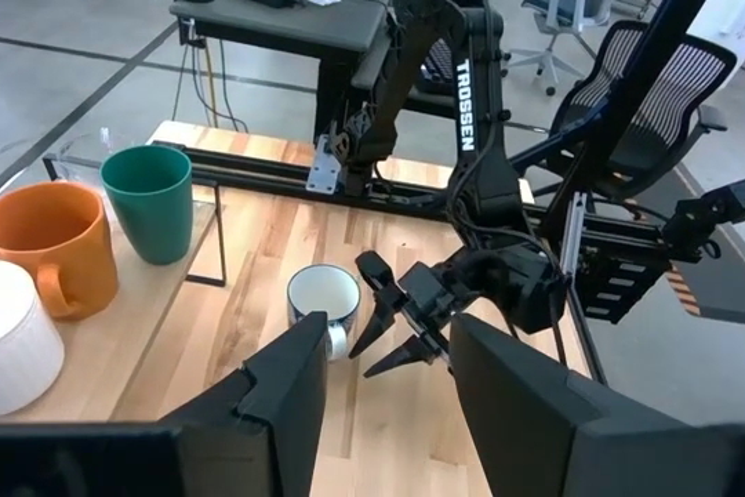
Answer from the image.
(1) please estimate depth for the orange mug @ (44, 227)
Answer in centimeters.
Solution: 39.2 centimeters
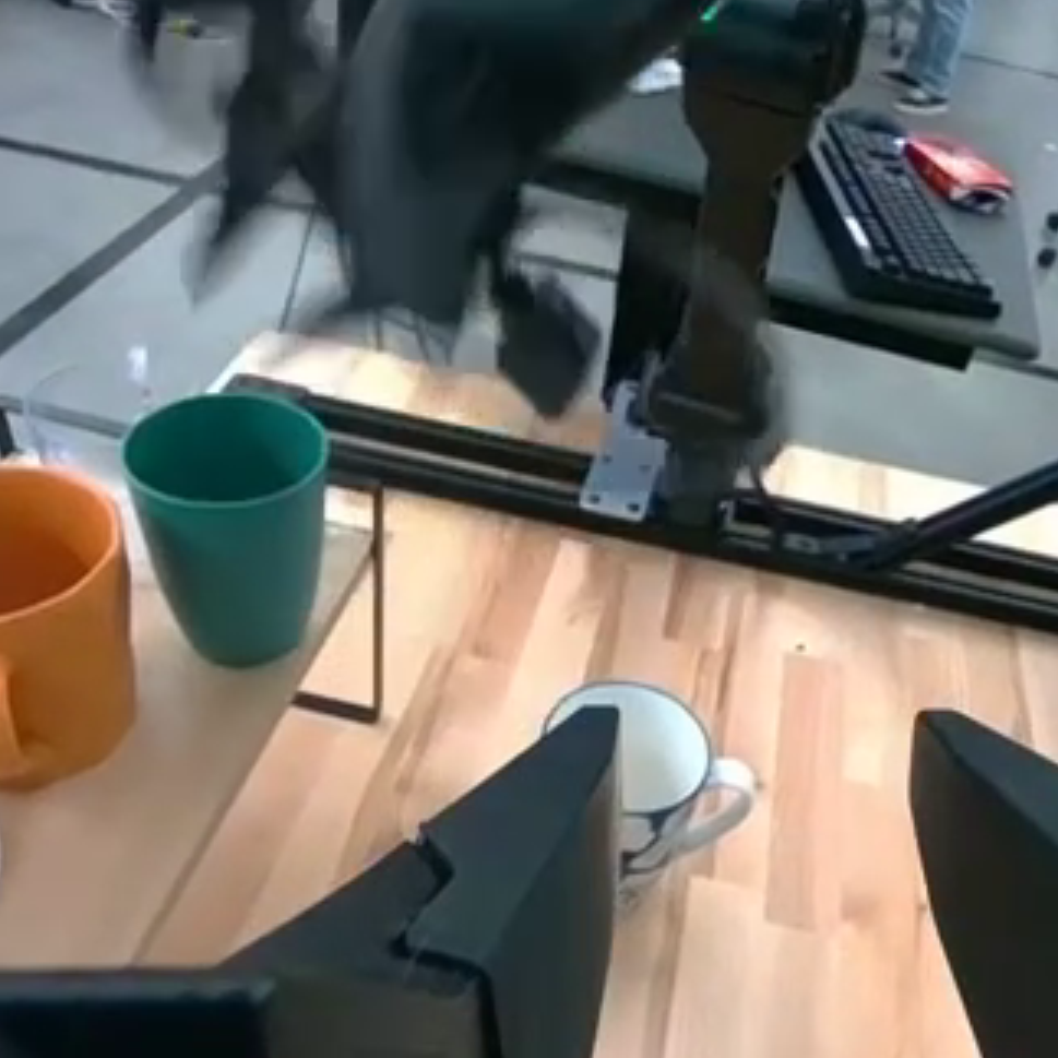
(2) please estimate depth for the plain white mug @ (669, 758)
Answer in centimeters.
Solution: 53.2 centimeters
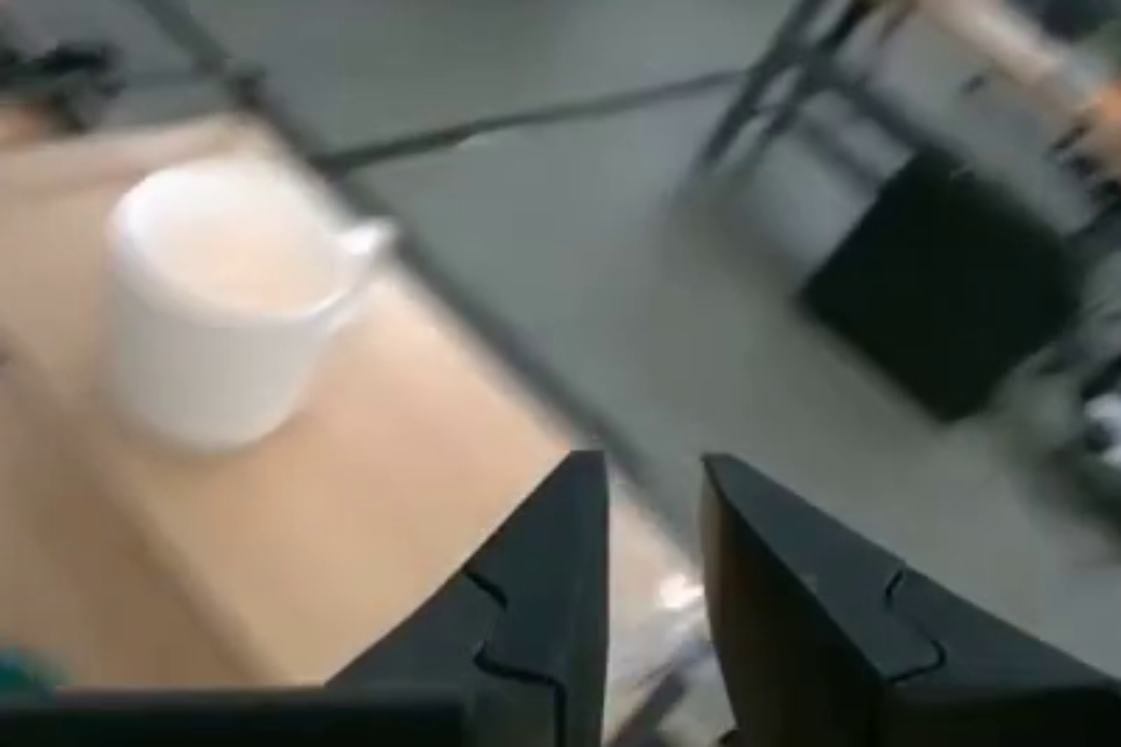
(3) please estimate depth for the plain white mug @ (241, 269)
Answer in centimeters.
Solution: 34.5 centimeters
